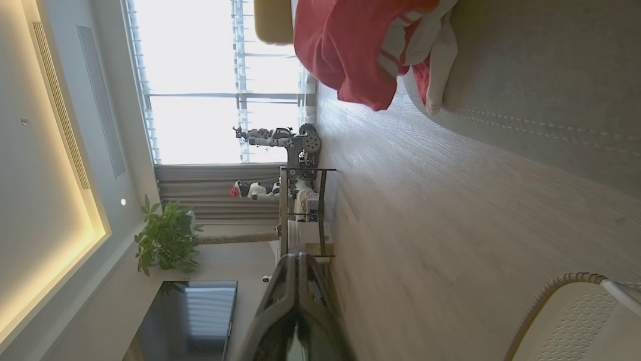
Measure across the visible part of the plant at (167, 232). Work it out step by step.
Actual size ≈ 71.2 cm
Endpoints: (135, 235), (192, 231)
Apparent size = √((192 − 135)² + (235 − 231)²) = 57 px
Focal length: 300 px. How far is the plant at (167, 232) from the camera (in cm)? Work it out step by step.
Distance from the camera = focal length × actual size / apparent size = 300 × 71.2 / 57 = 374.7 cm
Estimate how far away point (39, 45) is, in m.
2.68
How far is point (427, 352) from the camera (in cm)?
100.5
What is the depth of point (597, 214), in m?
0.44
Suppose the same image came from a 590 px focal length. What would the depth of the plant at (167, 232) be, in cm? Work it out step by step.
Distance from the camera = focal length × actual size / apparent size = 590 × 71.2 / 57 = 737.0 cm
